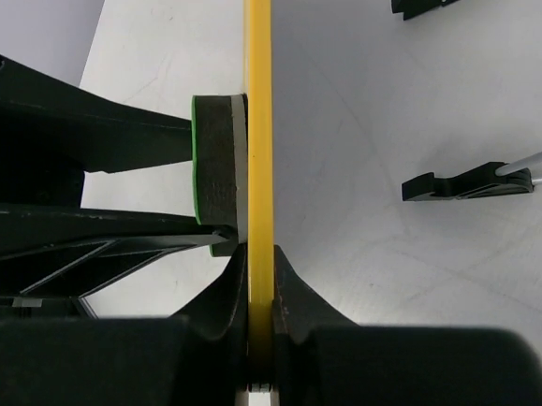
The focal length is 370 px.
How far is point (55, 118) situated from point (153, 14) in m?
0.514

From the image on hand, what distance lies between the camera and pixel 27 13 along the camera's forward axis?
2.142ft

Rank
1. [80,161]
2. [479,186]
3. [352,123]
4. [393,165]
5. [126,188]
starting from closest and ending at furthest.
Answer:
[80,161]
[479,186]
[393,165]
[352,123]
[126,188]

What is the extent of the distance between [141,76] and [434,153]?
0.451 m

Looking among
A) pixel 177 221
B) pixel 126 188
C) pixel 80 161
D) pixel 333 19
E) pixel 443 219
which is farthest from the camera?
pixel 126 188

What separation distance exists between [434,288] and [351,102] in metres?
0.164

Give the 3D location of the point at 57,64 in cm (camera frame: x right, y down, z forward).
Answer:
(-42.0, -27.3, 71.0)

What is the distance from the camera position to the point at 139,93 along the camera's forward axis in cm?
54.7

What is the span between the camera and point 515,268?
0.739ft

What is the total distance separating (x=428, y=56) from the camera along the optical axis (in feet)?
0.915

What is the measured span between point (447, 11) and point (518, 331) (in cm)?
22.7

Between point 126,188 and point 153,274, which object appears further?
point 126,188

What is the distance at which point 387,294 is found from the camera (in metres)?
0.273

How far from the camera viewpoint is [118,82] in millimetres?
597

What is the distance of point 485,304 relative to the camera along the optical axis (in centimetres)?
23.2

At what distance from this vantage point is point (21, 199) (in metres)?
0.133

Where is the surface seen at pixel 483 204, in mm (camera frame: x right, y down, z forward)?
(140, 1, 241)

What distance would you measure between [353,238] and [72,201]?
0.690 feet

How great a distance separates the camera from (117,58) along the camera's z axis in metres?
0.611

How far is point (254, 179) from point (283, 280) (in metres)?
0.030

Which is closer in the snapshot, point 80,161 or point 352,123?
point 80,161

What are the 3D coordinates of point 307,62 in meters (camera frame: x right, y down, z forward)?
(0.035, -0.134, 0.351)

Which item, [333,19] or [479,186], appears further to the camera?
[333,19]
